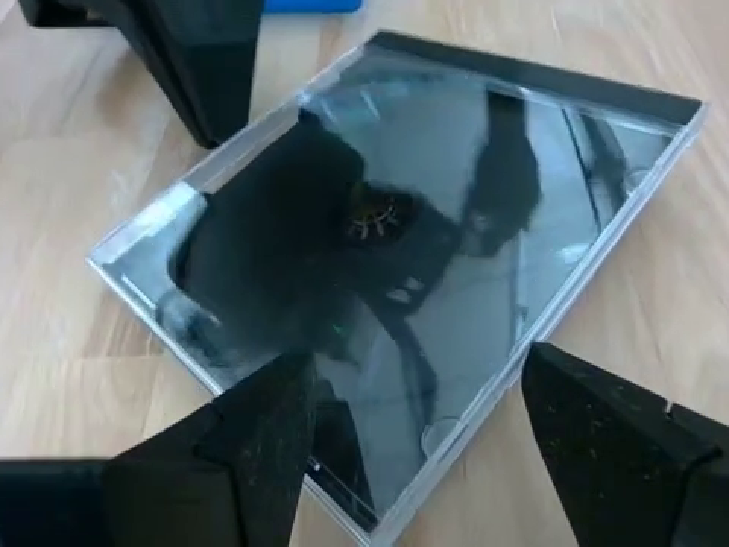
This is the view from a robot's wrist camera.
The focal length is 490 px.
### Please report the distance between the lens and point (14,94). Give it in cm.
24.9 cm

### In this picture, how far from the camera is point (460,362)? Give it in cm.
12.8 cm

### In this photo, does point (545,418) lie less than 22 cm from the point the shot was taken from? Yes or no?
yes

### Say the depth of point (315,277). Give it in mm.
152 mm

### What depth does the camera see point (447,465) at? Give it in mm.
116 mm

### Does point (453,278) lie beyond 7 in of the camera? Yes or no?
no

